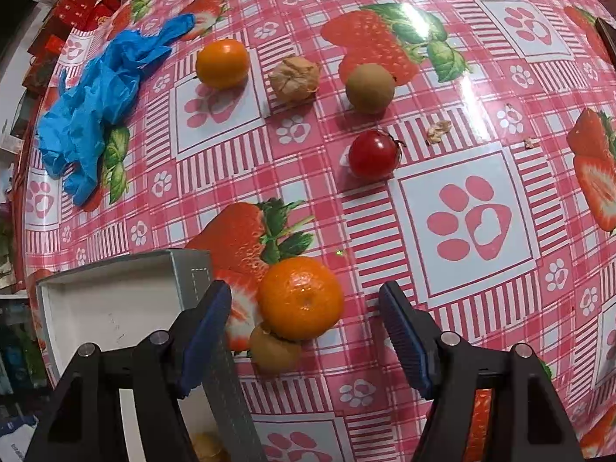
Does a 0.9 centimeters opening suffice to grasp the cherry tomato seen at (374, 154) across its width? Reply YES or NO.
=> NO
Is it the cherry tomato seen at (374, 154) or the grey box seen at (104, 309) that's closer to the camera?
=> the cherry tomato
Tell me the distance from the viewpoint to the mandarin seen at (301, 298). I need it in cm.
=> 10.4 centimeters
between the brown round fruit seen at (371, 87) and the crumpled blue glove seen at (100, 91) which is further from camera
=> the crumpled blue glove
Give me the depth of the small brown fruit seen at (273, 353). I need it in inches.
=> 4.4 inches
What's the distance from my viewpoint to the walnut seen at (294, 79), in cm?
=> 12.7 centimeters
